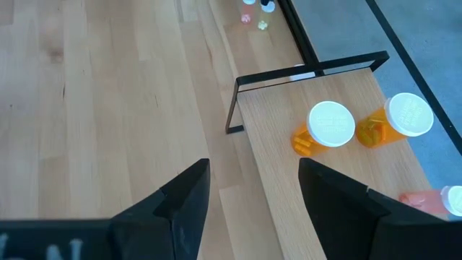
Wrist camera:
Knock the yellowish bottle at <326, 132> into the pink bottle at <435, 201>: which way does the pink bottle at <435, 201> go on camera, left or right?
right

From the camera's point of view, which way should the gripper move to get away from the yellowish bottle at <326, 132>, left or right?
left

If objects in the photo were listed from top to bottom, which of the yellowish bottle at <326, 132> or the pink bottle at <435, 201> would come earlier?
the yellowish bottle

